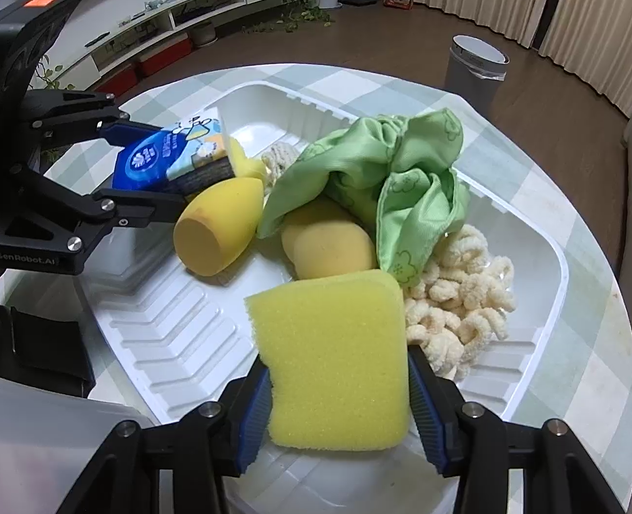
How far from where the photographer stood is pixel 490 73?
2.290 ft

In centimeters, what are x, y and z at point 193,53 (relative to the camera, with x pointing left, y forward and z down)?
(79.3, 145.2, -128.9)

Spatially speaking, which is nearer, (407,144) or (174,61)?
(407,144)

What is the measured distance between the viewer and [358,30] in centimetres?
142.5

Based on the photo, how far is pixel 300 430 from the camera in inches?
3.75

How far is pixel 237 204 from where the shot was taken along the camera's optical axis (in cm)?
14.7

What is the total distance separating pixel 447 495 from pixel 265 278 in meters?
0.137

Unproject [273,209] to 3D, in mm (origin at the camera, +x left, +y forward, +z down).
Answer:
(21, 141, -22)

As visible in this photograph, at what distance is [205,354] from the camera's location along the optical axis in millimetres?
142

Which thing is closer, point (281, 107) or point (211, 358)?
point (211, 358)

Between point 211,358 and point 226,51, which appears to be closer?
point 211,358

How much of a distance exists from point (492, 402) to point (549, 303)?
0.190 ft

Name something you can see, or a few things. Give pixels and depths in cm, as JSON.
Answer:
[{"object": "white tray", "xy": [529, 368], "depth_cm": 9.8}, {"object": "scrub sponge", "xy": [212, 173], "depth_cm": 14.9}, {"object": "yellow block sponge", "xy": [334, 358], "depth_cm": 9.6}, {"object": "blue tissue pack", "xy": [163, 158], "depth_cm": 14.3}, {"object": "green cloth", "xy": [388, 173], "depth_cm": 11.1}]

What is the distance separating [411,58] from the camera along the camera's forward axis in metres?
1.198

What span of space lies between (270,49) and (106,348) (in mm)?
1668

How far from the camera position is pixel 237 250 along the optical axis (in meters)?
0.151

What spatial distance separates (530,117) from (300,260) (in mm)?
1392

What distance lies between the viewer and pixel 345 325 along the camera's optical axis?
0.096 m
